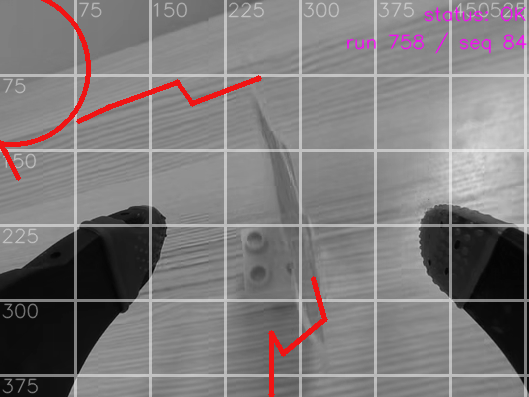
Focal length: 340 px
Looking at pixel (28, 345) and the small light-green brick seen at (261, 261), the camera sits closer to pixel (28, 345).
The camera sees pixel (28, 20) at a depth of 421 mm.
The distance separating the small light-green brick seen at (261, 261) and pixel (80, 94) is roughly 273 mm.
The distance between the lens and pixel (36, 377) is 66 mm.
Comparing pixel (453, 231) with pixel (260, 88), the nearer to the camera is pixel (453, 231).
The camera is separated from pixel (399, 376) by 152 mm.
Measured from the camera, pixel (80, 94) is 321 mm away.
